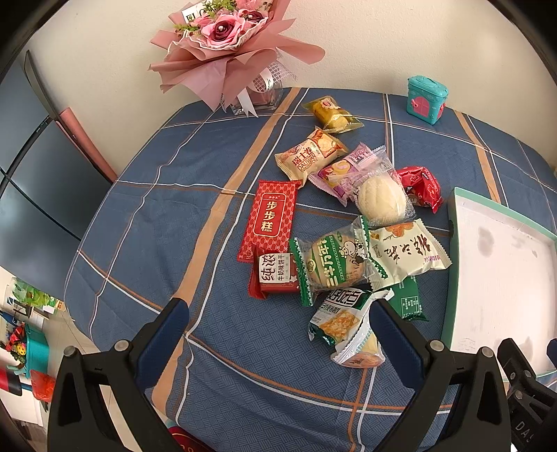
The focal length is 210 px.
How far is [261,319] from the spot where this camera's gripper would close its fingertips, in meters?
0.099

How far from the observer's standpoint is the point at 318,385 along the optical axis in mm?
168

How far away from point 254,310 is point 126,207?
1.186 ft

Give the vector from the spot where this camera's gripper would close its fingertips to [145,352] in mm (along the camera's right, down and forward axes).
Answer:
(-48, 7, -71)

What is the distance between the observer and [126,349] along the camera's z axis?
5.7 cm

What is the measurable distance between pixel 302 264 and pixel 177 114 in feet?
2.174

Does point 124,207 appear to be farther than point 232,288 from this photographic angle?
Yes

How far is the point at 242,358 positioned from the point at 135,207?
1.161 ft

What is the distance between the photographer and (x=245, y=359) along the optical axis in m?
0.195

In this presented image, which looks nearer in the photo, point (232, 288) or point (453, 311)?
point (453, 311)

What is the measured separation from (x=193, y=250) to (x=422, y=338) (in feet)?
0.894

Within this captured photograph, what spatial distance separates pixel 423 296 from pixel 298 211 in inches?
7.20

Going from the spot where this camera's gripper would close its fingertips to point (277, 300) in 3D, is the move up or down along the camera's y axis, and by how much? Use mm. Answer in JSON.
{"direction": "down", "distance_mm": 31}

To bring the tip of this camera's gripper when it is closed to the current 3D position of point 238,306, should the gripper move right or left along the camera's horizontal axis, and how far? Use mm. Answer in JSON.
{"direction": "left", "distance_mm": 43}

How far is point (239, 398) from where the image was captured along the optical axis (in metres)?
0.172

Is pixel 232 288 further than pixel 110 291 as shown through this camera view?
No

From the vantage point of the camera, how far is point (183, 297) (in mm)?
244

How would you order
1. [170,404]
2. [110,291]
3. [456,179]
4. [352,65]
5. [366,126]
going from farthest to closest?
[352,65]
[366,126]
[110,291]
[456,179]
[170,404]

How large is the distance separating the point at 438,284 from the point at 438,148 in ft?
0.822

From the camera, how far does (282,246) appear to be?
9.62 inches

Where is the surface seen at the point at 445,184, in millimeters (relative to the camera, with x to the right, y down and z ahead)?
(252, -82, 240)

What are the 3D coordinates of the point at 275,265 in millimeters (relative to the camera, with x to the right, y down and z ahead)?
(-2, 27, 215)

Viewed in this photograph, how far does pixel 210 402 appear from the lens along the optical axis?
0.173 meters

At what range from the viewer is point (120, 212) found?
369 mm

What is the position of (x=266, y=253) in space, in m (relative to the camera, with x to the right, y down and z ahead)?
(-0.012, 0.017, 0.243)

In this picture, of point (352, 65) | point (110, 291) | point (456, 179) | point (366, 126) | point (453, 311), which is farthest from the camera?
point (352, 65)

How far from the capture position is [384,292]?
16.5cm
